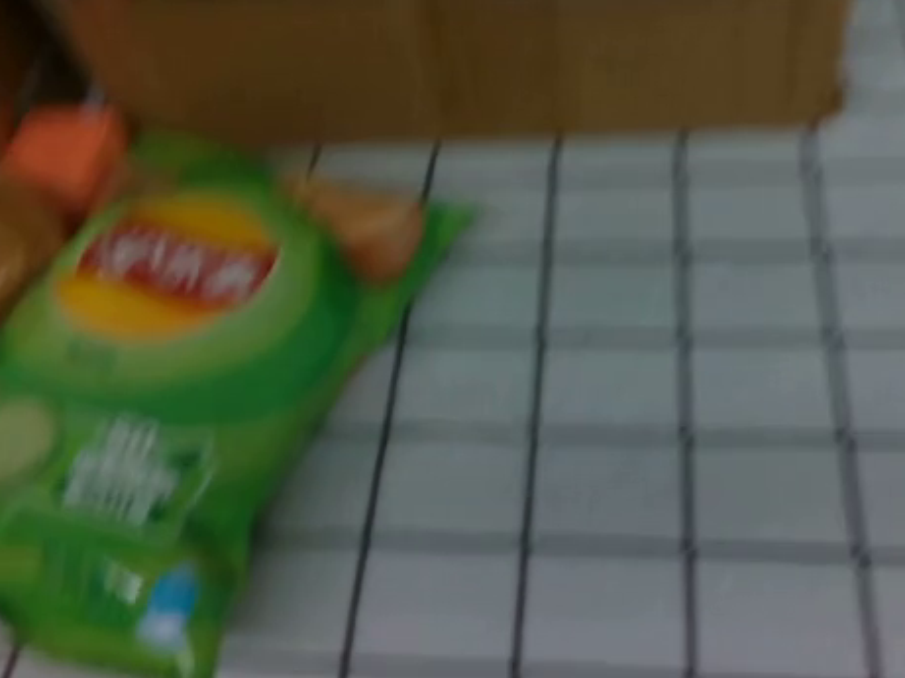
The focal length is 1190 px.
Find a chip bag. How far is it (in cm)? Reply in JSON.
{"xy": [105, 452], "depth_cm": 32.5}
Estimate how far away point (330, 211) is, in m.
0.396
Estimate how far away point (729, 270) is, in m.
0.419
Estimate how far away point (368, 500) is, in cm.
37.3
